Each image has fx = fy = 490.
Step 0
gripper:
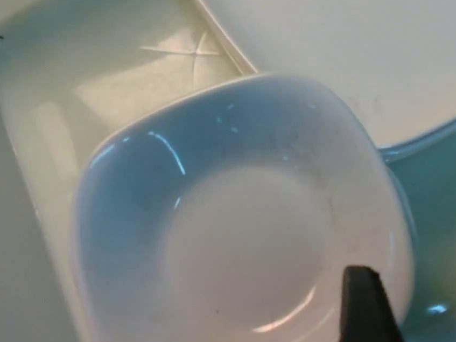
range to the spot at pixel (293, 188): 20.9 cm
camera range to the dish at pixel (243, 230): 21.4 cm
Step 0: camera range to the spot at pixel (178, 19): 36.3 cm
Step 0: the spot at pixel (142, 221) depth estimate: 22.3 cm
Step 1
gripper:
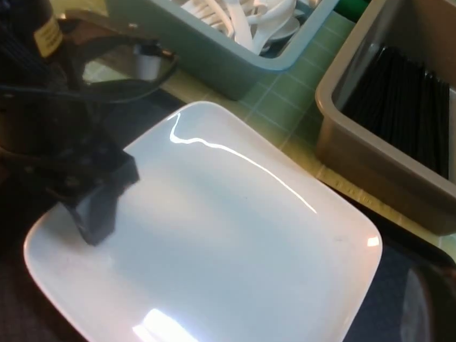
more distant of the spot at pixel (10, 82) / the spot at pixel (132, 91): the spot at pixel (132, 91)
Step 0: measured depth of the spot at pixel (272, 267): 20.4 cm
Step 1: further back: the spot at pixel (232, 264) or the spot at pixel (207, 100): the spot at pixel (207, 100)
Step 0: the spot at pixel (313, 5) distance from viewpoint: 26.9 cm
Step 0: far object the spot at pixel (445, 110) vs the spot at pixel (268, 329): the spot at pixel (445, 110)
